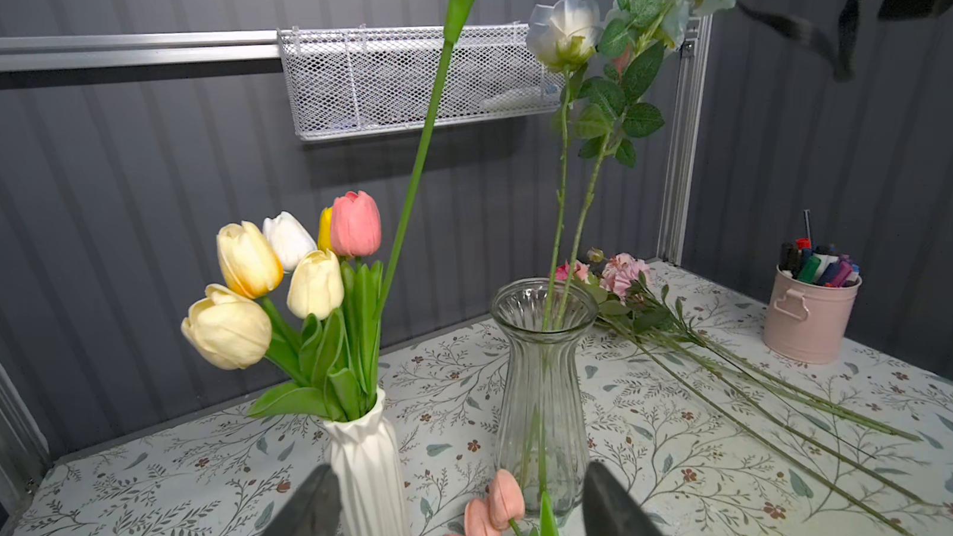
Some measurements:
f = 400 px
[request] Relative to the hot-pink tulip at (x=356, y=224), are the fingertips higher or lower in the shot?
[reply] lower
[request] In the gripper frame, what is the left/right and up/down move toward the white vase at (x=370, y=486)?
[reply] left 69 millimetres and down 215 millimetres
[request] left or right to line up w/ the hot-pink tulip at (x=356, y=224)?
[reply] left
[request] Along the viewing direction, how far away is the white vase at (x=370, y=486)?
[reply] 324 millimetres
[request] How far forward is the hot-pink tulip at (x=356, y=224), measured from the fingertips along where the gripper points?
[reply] 190 millimetres
